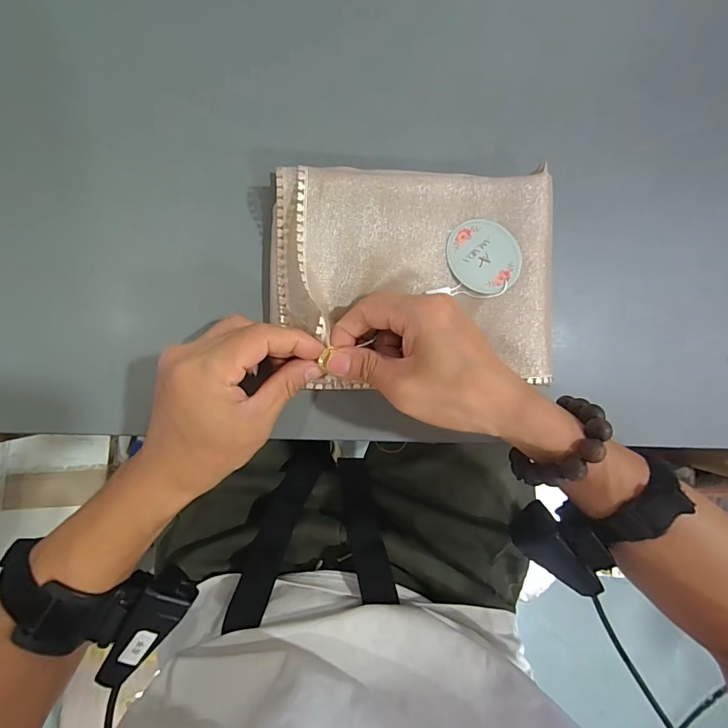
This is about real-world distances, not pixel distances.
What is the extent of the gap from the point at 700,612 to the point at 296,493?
32.6 cm

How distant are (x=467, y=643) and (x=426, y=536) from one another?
0.365 feet

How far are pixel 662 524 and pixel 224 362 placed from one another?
27.2 cm

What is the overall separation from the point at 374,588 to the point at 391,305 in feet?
0.826

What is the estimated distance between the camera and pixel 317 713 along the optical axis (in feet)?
0.830

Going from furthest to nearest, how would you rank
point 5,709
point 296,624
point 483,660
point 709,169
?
point 709,169 > point 296,624 > point 483,660 > point 5,709

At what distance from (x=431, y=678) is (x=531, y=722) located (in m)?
0.069

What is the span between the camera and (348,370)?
0.282m

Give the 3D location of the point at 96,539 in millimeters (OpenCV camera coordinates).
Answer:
(-153, 100, 240)

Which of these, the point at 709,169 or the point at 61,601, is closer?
the point at 61,601

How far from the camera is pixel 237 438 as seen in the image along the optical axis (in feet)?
0.844

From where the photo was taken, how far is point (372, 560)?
37.8 cm

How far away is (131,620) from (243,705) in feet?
0.362

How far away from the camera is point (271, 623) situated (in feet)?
1.150

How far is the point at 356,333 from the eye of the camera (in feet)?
0.929

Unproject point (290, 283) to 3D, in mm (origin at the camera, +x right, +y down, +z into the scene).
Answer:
(-52, -58, 300)

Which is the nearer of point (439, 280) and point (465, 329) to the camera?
point (465, 329)

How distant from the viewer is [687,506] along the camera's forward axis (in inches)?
9.41

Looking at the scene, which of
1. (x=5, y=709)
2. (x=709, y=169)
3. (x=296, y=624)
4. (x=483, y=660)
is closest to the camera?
(x=5, y=709)

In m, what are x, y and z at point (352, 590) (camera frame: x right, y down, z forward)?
(-0.011, 0.199, 0.368)

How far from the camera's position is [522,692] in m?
0.279

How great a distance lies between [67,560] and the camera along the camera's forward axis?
0.239 meters

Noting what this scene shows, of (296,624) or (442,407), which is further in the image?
(296,624)
